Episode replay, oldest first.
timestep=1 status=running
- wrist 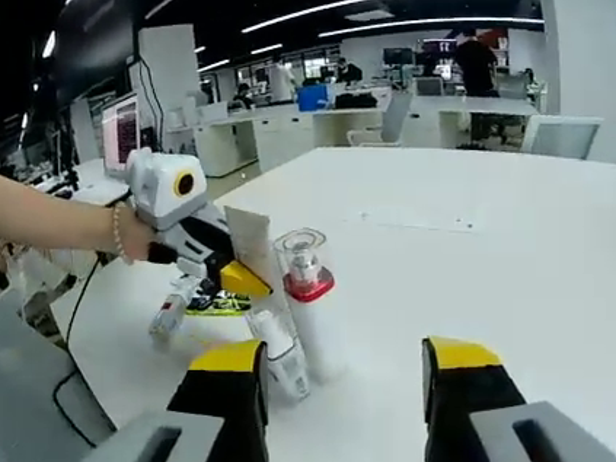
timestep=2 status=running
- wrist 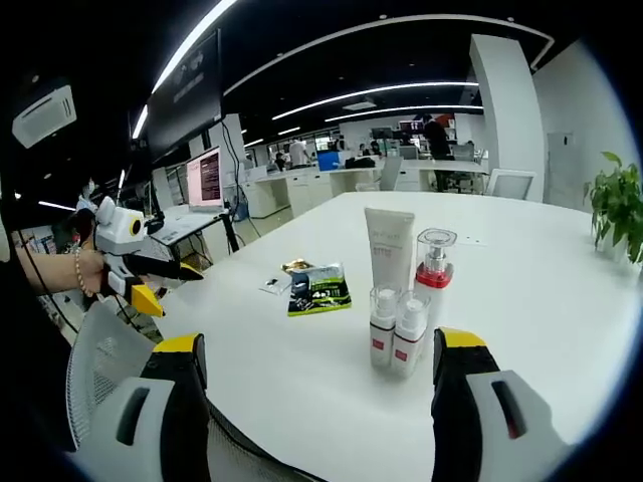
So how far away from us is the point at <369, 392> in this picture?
20.4cm
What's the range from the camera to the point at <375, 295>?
20.6cm
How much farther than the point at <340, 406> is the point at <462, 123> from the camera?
413.3cm
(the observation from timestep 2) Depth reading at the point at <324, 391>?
21.9cm
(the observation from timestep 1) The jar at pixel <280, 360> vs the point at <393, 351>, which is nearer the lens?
The jar at pixel <280, 360>
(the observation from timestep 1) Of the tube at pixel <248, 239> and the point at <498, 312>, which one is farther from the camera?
The point at <498, 312>
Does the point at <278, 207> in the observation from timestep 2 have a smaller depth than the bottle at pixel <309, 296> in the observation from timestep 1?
Nope
